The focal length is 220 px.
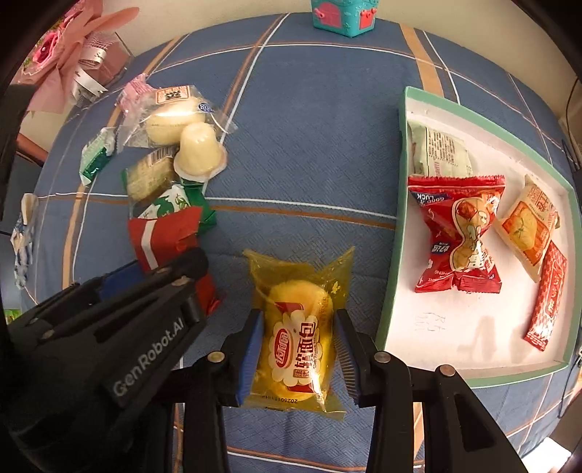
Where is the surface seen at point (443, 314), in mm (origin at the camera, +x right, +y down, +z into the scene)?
(109, 43, 134)

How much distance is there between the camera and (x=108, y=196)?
0.185m

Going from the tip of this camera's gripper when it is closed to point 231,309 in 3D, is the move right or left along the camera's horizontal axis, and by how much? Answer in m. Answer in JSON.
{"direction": "left", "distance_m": 0.046}

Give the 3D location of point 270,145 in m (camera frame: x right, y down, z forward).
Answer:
(-0.020, -0.090, 0.166)

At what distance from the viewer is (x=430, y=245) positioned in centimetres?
14.2

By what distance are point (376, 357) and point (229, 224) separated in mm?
133

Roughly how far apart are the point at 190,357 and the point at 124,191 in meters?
0.182

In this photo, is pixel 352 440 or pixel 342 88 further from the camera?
pixel 342 88

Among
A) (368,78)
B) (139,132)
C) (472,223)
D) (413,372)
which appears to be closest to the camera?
(413,372)

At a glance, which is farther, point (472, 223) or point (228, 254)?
point (228, 254)

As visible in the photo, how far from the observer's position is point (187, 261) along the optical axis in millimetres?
113

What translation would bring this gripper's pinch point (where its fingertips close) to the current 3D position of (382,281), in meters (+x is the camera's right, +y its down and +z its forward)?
(0.059, -0.019, 0.016)

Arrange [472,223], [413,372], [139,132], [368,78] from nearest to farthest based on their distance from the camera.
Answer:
[413,372]
[472,223]
[139,132]
[368,78]

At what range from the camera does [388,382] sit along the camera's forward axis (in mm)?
60

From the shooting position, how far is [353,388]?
70 mm

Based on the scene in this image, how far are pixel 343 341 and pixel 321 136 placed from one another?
0.495ft

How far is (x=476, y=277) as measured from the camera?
0.371 ft

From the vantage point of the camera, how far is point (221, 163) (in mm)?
166

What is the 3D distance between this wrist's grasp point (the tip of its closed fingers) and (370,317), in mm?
52

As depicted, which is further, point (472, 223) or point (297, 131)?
point (297, 131)

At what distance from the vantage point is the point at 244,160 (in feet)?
0.548

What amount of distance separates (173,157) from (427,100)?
230 millimetres

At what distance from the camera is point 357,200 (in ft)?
0.503

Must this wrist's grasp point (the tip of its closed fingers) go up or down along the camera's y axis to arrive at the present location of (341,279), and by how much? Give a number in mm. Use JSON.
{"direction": "up", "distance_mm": 23}

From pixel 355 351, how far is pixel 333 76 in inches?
9.25

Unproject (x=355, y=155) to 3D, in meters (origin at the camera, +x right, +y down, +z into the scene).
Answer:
(0.047, -0.078, 0.158)

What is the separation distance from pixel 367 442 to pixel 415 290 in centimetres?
12.9
